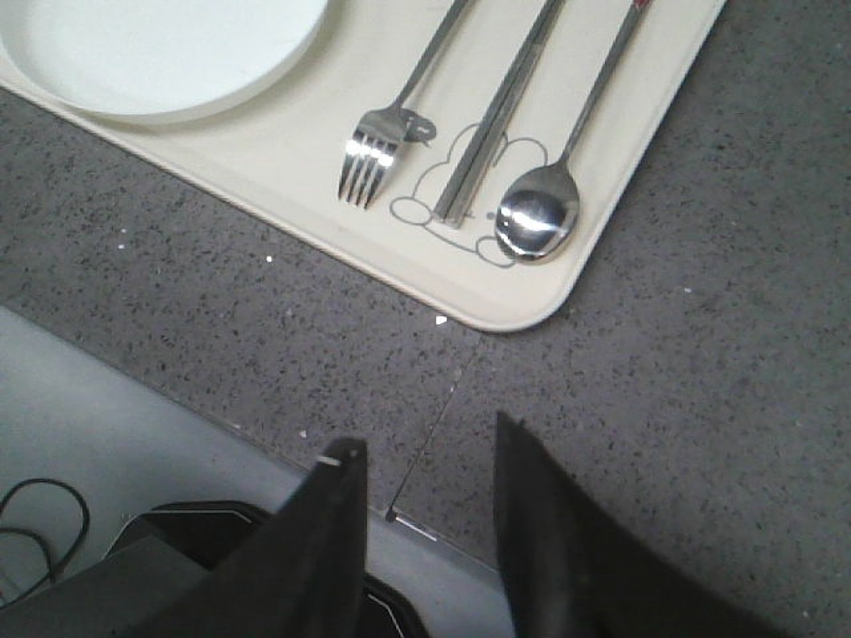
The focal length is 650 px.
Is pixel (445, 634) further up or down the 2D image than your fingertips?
Down
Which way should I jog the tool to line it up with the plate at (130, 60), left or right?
Left
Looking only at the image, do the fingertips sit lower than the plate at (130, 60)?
Yes
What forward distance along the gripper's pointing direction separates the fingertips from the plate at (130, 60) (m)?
0.279 m
